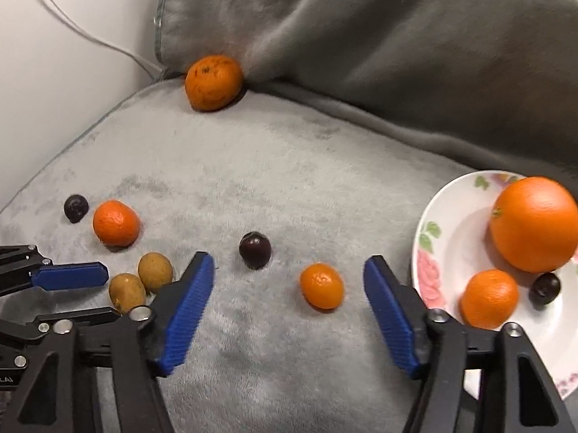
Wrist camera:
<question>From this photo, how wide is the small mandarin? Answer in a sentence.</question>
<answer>Measured across, the small mandarin comes to 0.025 m.</answer>
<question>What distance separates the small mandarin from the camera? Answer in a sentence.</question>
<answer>From where the picture was taken, the small mandarin is about 0.152 m away.</answer>
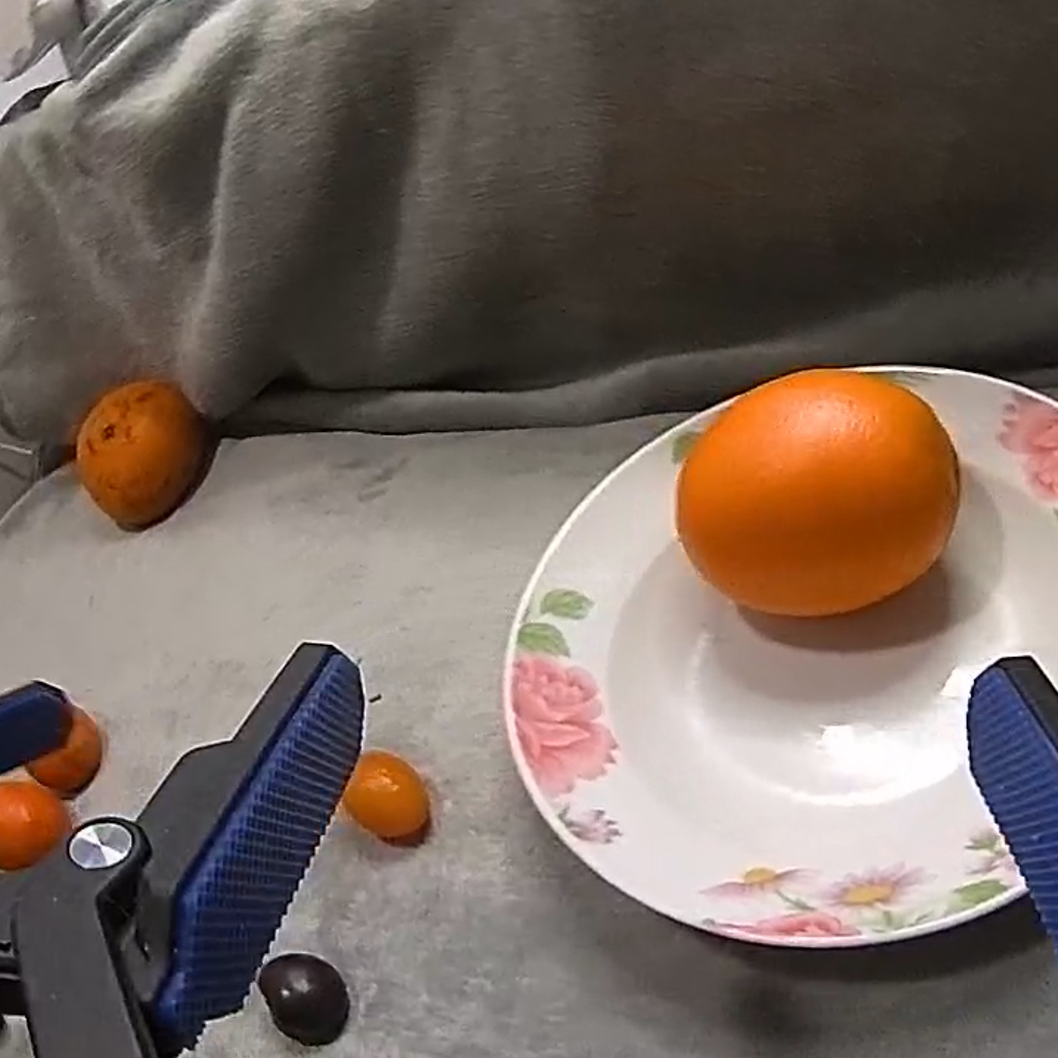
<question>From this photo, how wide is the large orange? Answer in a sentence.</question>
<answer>Measured across, the large orange comes to 0.075 m.</answer>
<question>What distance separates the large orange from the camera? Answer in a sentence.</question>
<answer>From where the picture was taken, the large orange is about 0.220 m away.</answer>
